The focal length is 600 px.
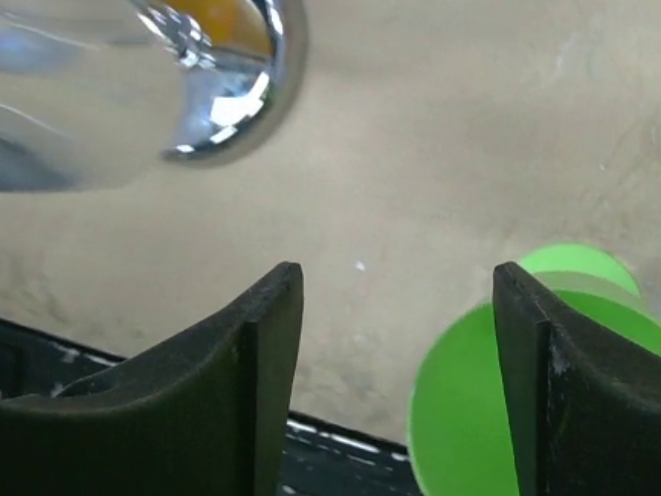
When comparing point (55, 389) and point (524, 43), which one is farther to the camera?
point (55, 389)

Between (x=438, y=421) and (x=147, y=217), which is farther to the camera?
(x=147, y=217)

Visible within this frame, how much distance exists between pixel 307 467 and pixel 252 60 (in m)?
0.24

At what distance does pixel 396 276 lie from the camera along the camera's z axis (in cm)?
34.3

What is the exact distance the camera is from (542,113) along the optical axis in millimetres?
303

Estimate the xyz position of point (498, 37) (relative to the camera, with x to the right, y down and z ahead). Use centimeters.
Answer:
(9.0, -11.3, 30.8)

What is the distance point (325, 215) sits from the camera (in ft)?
1.17

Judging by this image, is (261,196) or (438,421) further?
(261,196)

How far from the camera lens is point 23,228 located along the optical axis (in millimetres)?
447

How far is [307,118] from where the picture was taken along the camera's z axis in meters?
0.35

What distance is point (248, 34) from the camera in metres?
0.34

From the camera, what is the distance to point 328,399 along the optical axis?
36.6 centimetres

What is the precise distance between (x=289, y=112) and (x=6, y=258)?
243 millimetres

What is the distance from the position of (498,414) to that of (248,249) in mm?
236

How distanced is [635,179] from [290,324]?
23.1 cm

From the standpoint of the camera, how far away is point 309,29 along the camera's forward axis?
1.146ft

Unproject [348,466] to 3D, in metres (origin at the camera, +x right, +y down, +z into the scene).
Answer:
(0.012, 0.129, 0.363)
